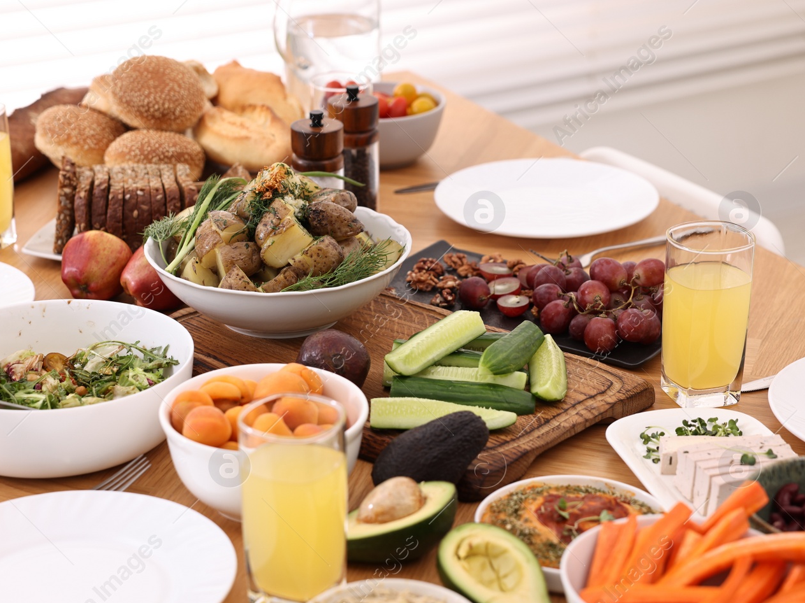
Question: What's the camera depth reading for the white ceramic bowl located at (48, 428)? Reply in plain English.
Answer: Close to 1.100 meters.

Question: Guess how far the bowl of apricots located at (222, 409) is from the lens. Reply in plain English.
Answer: Roughly 1.100 meters.

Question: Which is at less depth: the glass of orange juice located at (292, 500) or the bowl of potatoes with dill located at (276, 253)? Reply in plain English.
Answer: The glass of orange juice.

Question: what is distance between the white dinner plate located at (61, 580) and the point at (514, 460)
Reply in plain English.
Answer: About 0.348 meters, straight-line.

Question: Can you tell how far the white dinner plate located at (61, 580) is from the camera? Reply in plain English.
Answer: The white dinner plate located at (61, 580) sits about 1.011 meters away.

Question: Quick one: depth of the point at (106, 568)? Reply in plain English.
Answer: Somewhere near 1.019 meters.

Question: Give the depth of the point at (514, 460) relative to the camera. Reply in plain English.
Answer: Roughly 1.128 meters from the viewpoint.

